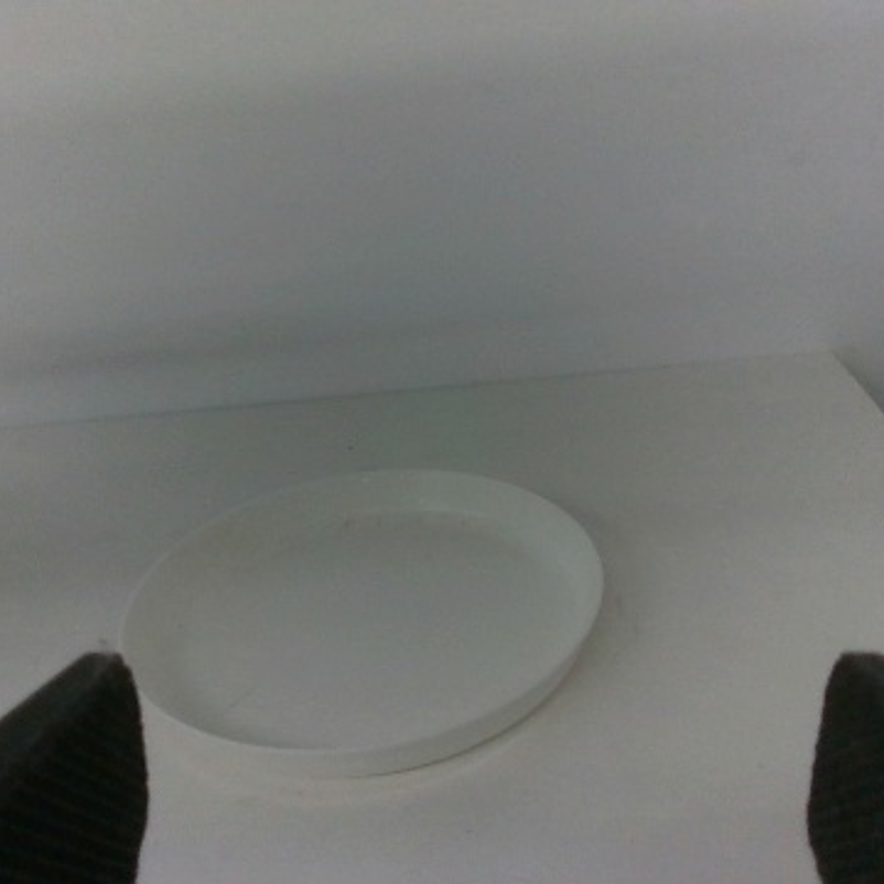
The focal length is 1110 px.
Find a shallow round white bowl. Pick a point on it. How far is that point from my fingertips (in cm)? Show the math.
Where the fingertips would meet: at (471, 747), depth ≈ 11.9 cm
Shallow round white bowl: at (357, 624), depth ≈ 44.2 cm
Forward = object depth - fingertip depth = 44.2 - 11.9 = 32.3 cm
Right of the fingertips ≈ -2.6 cm
Down from the fingertips ≈ 3.9 cm
Total distance = √(forward² + right² + down²) = √(32.3² + (-2.6)² + 3.9²) = 32.6 cm
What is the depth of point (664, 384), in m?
0.628
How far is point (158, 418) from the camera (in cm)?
65.6
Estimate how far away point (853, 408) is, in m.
0.576
